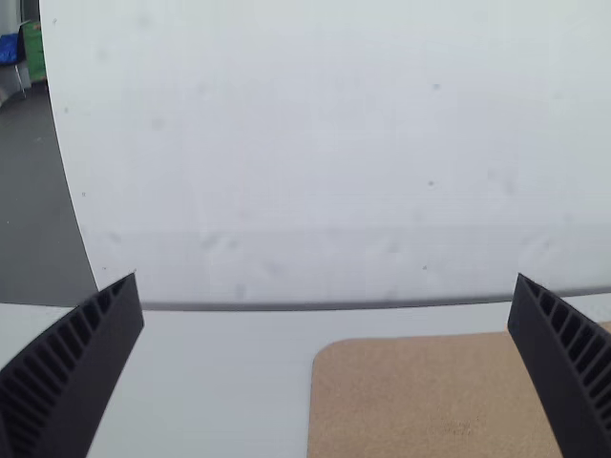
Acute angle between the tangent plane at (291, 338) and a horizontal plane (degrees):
0 deg
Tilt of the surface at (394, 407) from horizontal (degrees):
2 deg
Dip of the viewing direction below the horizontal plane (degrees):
33 deg
